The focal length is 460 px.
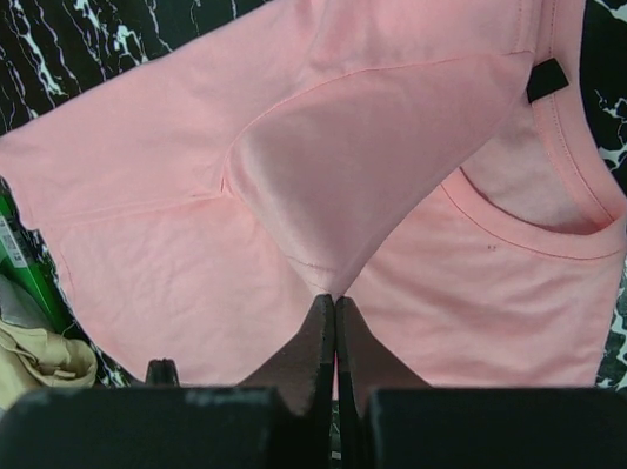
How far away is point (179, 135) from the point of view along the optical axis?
0.384m

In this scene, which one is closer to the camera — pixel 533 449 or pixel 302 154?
pixel 533 449

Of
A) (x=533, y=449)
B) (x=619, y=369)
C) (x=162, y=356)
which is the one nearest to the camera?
(x=533, y=449)

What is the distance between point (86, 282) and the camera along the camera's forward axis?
56.8 centimetres

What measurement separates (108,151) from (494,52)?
35.8cm

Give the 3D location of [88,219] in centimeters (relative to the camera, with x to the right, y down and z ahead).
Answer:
(-24.3, -1.6, 51.3)

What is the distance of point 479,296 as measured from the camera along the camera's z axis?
29.1 centimetres

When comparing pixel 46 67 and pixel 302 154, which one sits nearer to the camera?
pixel 302 154

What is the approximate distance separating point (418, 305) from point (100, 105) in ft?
1.076

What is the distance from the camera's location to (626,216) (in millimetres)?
222

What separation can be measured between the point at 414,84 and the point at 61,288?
1.761 ft

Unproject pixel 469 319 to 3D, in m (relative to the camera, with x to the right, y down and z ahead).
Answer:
(0.105, 0.057, 0.301)

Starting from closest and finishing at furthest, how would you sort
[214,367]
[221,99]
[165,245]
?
1. [221,99]
2. [165,245]
3. [214,367]

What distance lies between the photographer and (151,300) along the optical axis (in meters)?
0.505

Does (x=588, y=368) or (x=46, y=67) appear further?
(x=46, y=67)

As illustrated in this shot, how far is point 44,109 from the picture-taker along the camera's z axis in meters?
0.489

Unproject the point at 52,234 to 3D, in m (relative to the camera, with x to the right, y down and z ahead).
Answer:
(-0.314, 0.000, 0.571)

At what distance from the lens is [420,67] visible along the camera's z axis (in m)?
0.241

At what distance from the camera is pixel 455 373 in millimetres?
322

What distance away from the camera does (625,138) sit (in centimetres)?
22.0

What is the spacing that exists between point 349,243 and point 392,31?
137 millimetres

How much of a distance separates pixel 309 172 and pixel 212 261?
9.51 inches

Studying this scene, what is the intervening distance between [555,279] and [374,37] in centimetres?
17.2
